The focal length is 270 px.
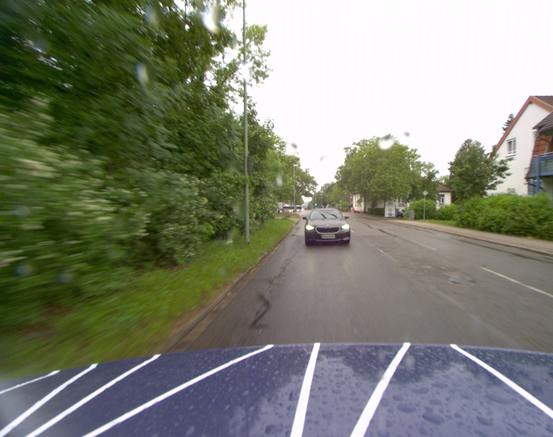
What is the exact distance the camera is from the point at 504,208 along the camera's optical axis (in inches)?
514

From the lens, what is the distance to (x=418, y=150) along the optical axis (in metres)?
39.1

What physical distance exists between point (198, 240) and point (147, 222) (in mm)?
2278

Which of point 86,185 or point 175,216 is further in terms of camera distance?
point 175,216

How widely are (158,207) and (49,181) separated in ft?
6.02

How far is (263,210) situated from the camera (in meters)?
14.2

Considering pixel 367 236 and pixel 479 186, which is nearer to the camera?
pixel 367 236

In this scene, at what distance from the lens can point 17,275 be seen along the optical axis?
276cm

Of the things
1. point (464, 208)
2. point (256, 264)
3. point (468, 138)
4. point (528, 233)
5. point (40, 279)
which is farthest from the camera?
point (468, 138)

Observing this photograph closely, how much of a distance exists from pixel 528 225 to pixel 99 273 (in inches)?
613

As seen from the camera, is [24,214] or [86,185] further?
[86,185]

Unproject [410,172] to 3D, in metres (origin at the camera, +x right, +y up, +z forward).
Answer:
(20.14, 6.80, 36.74)

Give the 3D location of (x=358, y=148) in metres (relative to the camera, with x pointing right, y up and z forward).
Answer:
(15.95, 13.44, 48.51)

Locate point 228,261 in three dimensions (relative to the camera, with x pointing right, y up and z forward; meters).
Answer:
(-1.14, -1.08, 7.10)

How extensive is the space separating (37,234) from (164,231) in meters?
3.34

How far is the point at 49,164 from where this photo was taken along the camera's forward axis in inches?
165

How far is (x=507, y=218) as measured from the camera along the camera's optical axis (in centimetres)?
1201

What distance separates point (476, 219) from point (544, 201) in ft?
14.6

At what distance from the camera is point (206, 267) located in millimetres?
6615

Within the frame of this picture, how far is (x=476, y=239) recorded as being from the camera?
38.2 feet

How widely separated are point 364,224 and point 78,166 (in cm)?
2234

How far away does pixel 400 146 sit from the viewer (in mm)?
35984

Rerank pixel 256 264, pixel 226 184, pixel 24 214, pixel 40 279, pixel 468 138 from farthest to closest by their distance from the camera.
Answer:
pixel 468 138
pixel 226 184
pixel 256 264
pixel 24 214
pixel 40 279
